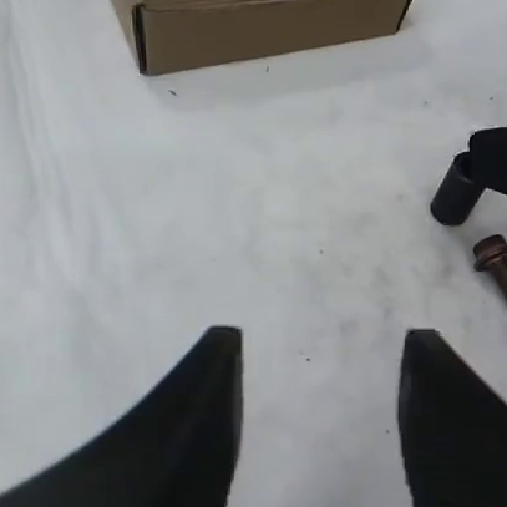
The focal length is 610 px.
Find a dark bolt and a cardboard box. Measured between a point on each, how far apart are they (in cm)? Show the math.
Dark bolt: at (493, 252), depth ≈ 25.6 cm
Cardboard box: at (188, 15), depth ≈ 27.9 cm
Gap across the image ≈ 16.8 cm
Depth gap = 27.9 - 25.6 = 2.3 cm
Distance = √(gap across the image² + depth gap²) = √(16.8² + 2.3²) = 17.0 cm
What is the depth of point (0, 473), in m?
0.191
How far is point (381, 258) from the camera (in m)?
0.260
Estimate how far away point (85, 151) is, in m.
0.266
